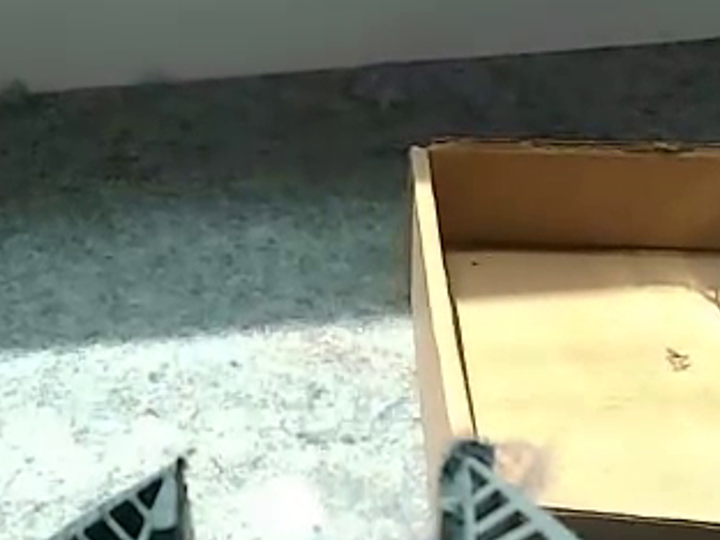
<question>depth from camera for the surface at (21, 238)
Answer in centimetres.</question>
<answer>37.6 centimetres.</answer>
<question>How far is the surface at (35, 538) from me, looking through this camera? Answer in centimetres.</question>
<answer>27.4 centimetres.</answer>
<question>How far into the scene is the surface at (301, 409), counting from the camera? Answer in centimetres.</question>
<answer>31.9 centimetres.</answer>
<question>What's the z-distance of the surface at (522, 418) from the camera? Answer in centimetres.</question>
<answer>32.0 centimetres.</answer>
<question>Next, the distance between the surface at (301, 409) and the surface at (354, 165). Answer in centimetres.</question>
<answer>13.6 centimetres.</answer>
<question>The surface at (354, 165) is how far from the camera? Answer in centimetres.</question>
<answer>42.5 centimetres.</answer>
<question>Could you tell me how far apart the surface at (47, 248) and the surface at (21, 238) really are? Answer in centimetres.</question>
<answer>1.2 centimetres.</answer>
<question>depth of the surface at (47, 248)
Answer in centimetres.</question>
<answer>37.3 centimetres.</answer>
